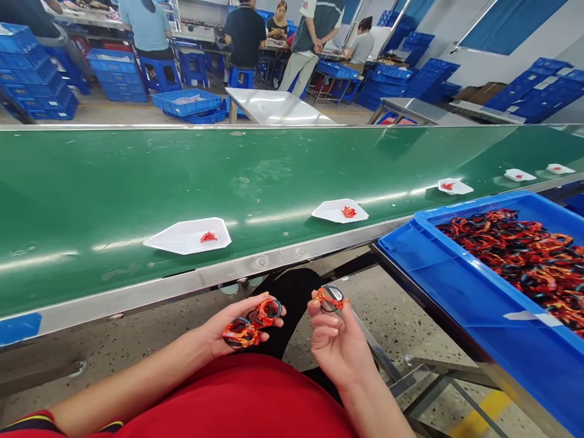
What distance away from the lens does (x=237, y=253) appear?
33.9 cm

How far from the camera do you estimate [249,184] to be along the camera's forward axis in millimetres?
466

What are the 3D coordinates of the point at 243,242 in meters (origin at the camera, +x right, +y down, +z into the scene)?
(-0.095, 0.060, 0.353)

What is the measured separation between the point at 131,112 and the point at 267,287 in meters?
2.538

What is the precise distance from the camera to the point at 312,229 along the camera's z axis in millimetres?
420

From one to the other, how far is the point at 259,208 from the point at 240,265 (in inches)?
6.69

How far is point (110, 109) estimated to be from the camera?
5.535ft

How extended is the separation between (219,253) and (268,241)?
0.096 meters

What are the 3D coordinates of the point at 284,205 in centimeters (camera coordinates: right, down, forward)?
(-2.0, -4.0, 44.7)

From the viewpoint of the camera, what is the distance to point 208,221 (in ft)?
1.085

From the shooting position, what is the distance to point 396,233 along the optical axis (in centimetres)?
41.4

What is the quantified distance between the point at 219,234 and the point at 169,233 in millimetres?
84

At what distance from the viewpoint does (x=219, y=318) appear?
255 mm

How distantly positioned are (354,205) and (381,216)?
0.088 m

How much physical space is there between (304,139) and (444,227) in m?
0.564

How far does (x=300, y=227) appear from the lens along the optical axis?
41.2 cm

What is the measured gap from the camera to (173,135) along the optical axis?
0.539m

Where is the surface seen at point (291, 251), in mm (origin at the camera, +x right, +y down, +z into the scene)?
(-3, 80, 353)
